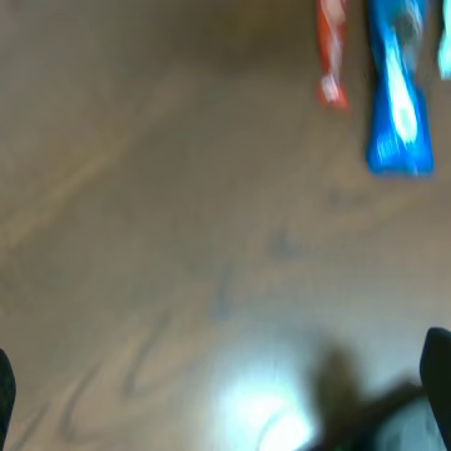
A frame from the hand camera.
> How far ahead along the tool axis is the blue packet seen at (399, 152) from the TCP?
11.9 inches
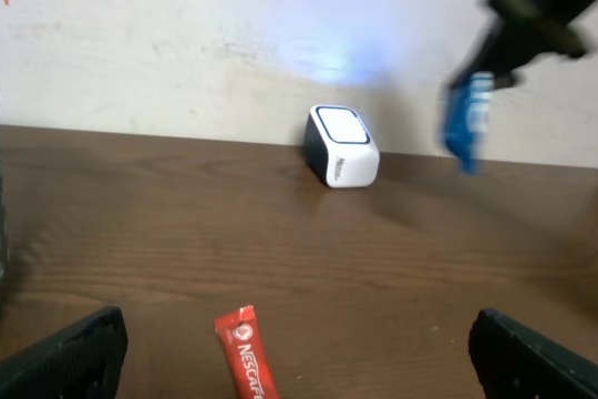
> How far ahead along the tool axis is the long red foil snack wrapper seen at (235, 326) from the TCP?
5.6 inches
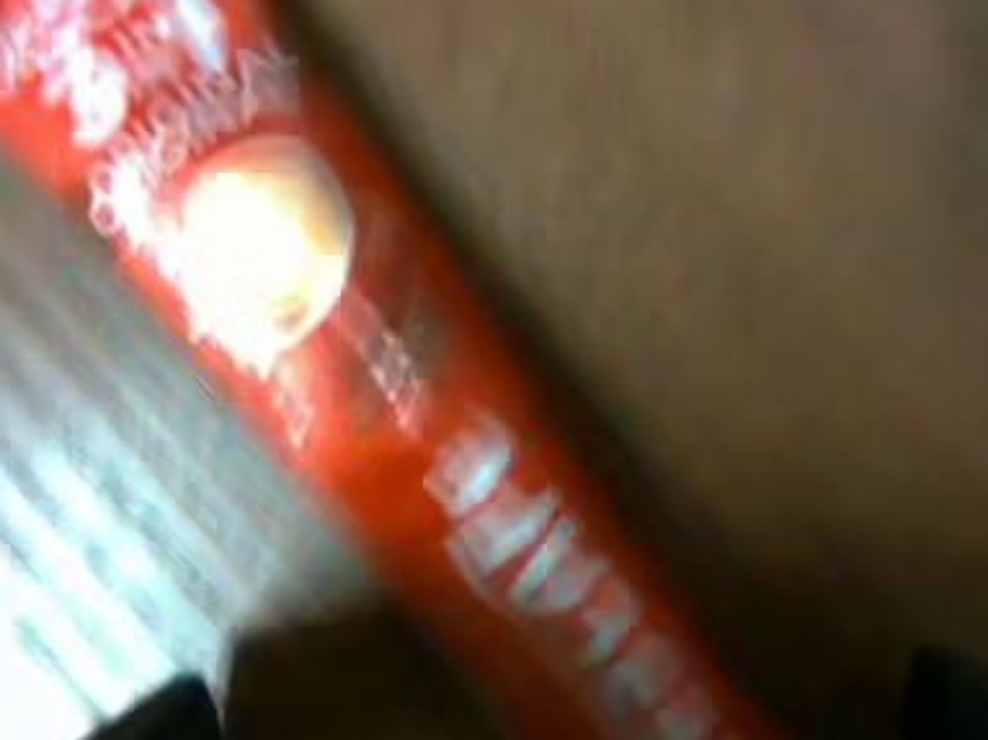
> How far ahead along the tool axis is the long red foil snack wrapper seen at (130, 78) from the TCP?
0.7 inches
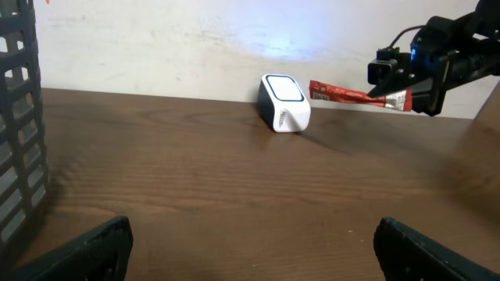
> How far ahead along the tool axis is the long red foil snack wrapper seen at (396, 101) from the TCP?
11.0 inches
